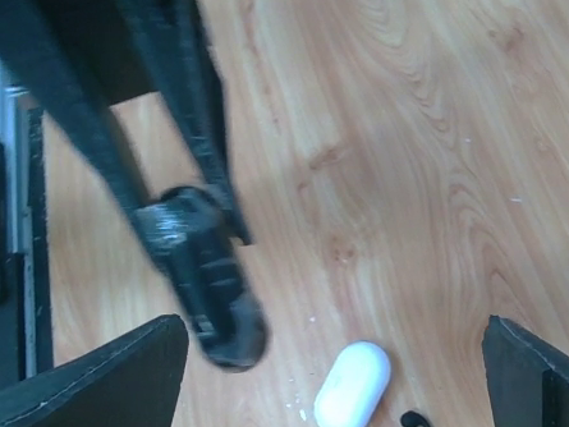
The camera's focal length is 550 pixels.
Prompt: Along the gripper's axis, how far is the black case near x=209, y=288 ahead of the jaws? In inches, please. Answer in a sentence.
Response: Only counting the approach direction, the black case near x=209, y=288 is forward of the fingertip plane by 0.9 in.

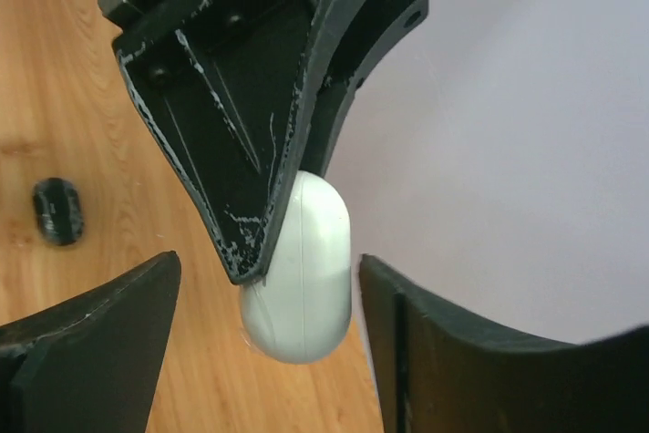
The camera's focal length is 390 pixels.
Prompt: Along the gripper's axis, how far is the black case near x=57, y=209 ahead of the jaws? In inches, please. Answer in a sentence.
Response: Only counting the approach direction, the black case near x=57, y=209 is forward of the fingertip plane by 6.0 in.

